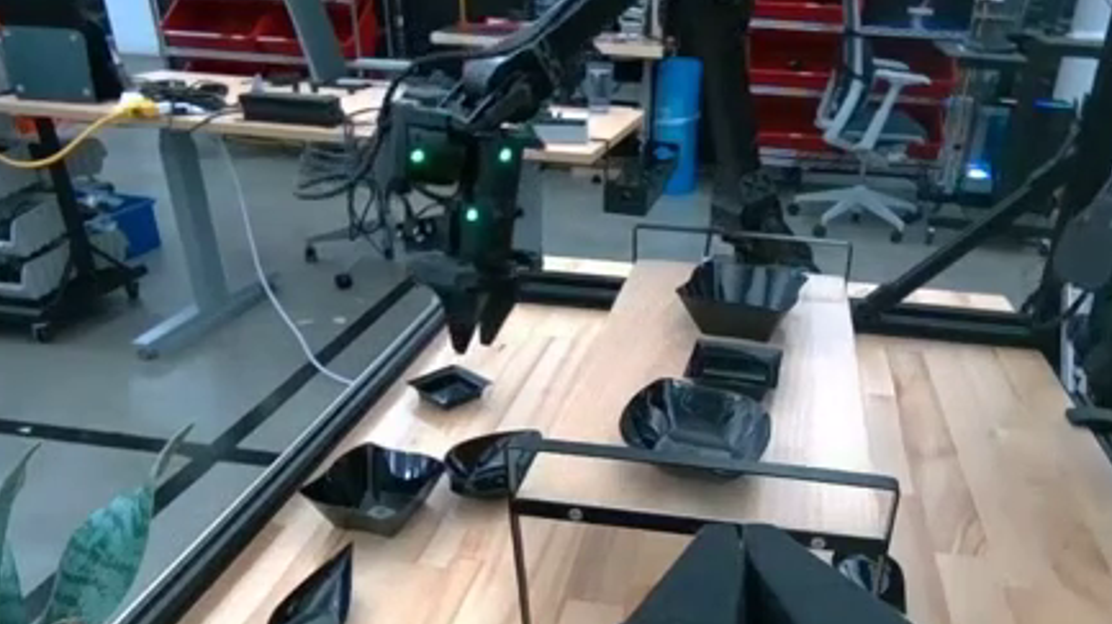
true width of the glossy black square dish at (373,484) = 8.2 cm.
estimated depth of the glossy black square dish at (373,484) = 66.1 cm.
